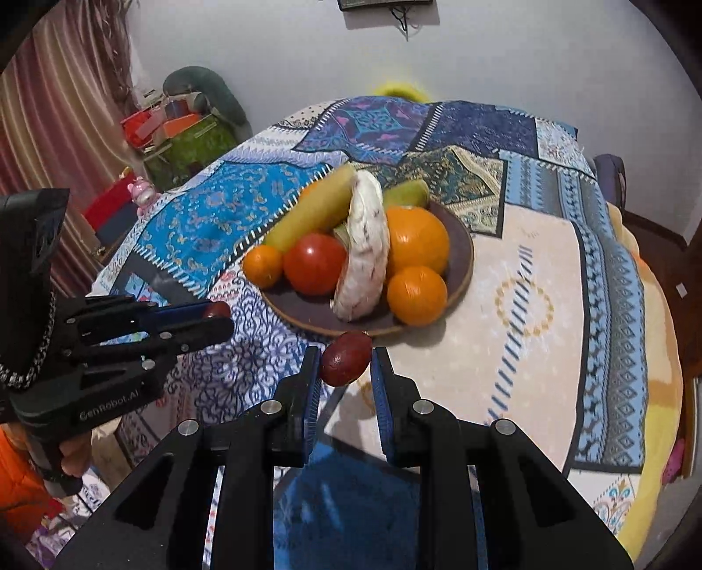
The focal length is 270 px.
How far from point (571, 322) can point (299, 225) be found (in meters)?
0.24

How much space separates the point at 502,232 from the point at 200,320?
0.27 m

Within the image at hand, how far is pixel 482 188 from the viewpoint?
29.3 centimetres

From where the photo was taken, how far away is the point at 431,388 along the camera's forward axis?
16.4 cm

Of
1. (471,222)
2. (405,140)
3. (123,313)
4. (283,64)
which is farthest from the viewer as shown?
(283,64)

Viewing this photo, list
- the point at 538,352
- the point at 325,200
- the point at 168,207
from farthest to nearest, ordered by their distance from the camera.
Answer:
the point at 168,207
the point at 325,200
the point at 538,352

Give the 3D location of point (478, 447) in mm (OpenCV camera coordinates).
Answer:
(39, 45, 62)

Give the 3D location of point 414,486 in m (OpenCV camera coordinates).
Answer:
(0.043, 0.117, 0.128)

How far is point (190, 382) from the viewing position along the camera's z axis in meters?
0.20

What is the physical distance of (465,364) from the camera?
0.558ft

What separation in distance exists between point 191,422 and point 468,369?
0.17m

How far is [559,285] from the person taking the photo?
0.18m

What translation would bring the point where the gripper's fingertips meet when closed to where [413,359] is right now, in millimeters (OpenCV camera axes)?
(47, 11, 49)

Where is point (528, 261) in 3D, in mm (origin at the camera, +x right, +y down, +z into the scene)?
(167, -26, 204)

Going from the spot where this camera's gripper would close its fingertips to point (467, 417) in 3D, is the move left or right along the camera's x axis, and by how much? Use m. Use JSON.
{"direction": "right", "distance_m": 0.079}

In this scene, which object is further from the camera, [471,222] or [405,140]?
[405,140]

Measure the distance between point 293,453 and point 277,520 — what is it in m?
0.11

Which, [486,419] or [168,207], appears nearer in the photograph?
[486,419]

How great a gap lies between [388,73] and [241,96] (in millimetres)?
841

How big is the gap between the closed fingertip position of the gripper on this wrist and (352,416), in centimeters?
5.5

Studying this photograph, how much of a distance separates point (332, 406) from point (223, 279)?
6.73 inches

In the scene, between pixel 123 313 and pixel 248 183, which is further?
pixel 248 183

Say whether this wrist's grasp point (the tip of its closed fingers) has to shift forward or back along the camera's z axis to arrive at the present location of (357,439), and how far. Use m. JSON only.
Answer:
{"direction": "forward", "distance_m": 0.022}

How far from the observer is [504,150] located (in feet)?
1.07

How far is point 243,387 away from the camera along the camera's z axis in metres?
0.19

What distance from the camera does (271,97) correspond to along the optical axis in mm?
1173

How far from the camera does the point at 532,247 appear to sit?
214mm
